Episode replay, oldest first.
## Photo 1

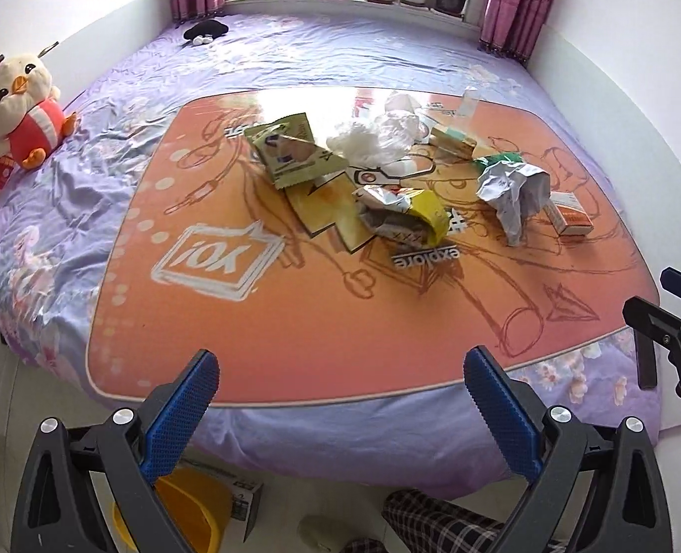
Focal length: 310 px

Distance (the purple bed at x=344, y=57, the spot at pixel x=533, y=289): 1170 millimeters
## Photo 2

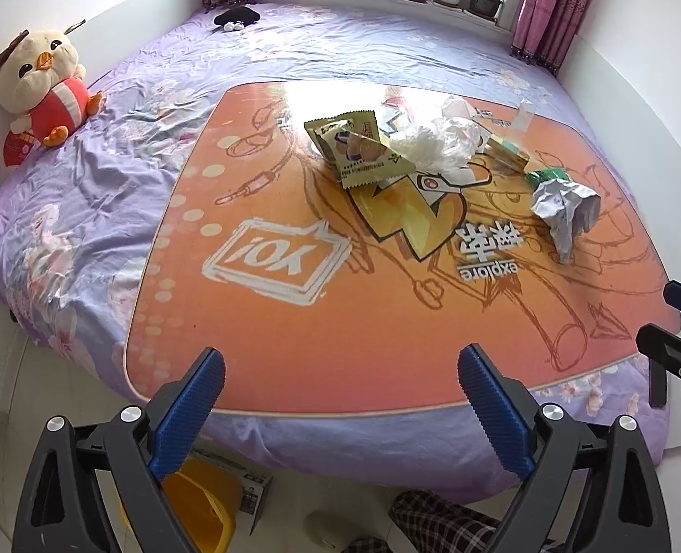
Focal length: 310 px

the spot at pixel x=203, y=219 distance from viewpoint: 214 millimeters
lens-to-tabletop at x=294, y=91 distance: 323 millimeters
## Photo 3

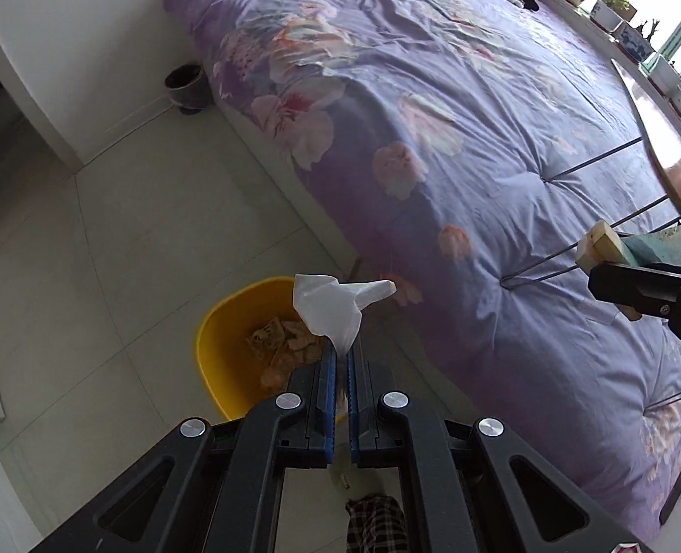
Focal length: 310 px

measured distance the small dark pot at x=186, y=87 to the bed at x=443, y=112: 879 millimeters
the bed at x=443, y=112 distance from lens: 415 millimeters
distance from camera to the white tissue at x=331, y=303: 111 millimeters
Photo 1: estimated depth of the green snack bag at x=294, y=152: 219 millimeters
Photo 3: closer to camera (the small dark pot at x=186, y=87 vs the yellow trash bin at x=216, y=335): the yellow trash bin
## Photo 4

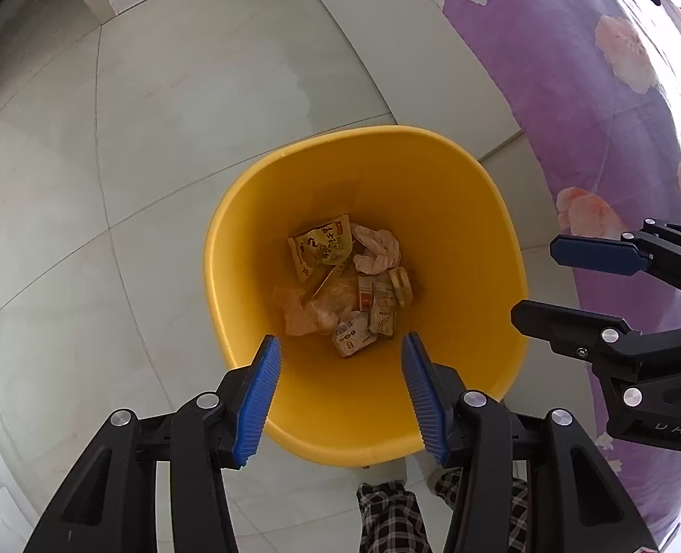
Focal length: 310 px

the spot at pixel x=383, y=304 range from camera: 384 millimeters
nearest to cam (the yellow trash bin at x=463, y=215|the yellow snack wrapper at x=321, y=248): the yellow trash bin
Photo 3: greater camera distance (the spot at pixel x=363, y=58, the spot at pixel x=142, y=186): the spot at pixel x=142, y=186
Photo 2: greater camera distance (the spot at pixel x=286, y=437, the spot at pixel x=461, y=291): the spot at pixel x=286, y=437
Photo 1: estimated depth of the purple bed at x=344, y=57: 977 millimeters
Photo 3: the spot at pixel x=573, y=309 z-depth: 342 millimeters
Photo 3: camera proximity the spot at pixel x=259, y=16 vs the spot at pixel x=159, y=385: the spot at pixel x=259, y=16
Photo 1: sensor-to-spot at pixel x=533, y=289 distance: 207 millimeters
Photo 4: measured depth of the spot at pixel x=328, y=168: 222 millimeters
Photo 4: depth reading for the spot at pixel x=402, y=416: 216 millimeters
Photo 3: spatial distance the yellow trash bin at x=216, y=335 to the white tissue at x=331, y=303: 389 millimeters
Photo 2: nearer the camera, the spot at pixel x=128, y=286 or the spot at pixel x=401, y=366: the spot at pixel x=401, y=366
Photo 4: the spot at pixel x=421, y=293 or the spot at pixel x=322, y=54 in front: the spot at pixel x=421, y=293
